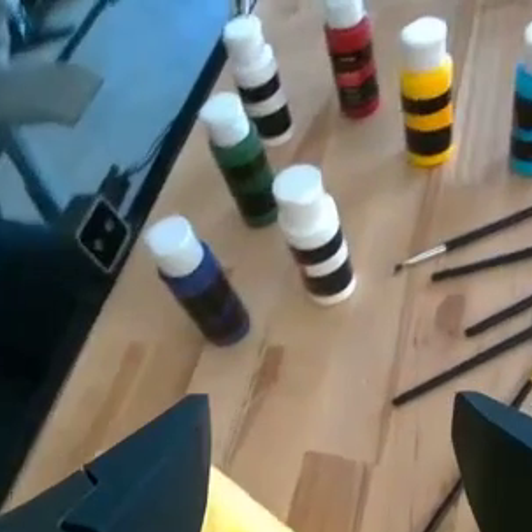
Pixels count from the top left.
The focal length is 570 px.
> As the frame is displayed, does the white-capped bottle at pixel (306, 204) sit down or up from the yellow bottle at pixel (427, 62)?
down
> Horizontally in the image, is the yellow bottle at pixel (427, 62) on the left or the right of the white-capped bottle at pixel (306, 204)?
right
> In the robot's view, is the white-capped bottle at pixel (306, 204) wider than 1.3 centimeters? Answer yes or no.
yes
